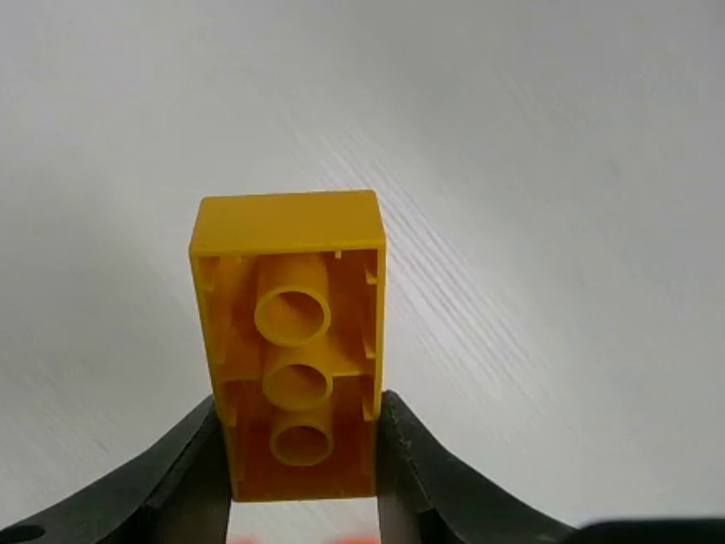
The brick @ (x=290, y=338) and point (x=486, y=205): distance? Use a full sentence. The real-world distance between the brick @ (x=290, y=338) and point (x=486, y=205) is approximately 241mm.
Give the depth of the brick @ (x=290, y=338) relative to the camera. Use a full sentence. Measured from the camera, the brick @ (x=290, y=338) is 112mm away.
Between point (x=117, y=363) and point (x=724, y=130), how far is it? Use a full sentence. Taking depth into account, point (x=724, y=130) and point (x=117, y=363) are 332mm apart.
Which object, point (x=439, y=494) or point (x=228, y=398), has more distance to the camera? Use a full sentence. Given point (x=439, y=494) and point (x=228, y=398), the farther one from the lens is point (x=228, y=398).
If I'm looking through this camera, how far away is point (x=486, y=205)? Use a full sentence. The distance from the camera to point (x=486, y=205) is 337mm.
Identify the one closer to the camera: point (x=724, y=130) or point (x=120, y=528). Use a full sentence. In the depth comparison of point (x=724, y=130) and point (x=120, y=528), the closer one is point (x=120, y=528).
